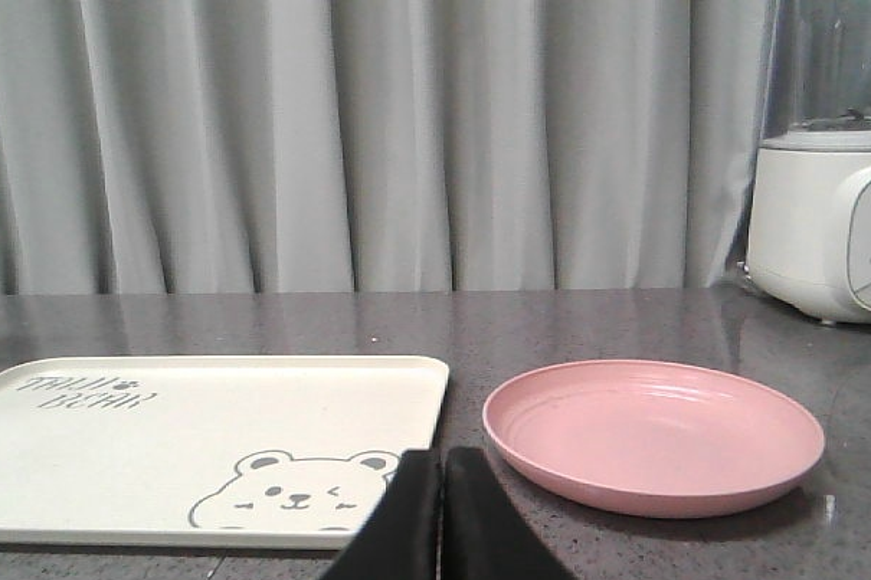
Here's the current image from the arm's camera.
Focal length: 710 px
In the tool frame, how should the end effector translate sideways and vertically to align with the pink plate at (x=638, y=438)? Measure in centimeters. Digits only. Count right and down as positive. [+12.6, +16.0]
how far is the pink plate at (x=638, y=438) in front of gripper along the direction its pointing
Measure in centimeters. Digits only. 29.4
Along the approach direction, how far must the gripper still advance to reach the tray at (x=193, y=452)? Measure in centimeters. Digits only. 30.3
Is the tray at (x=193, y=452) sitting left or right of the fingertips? left
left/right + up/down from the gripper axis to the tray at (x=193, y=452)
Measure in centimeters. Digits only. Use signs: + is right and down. [-15.9, +17.4]
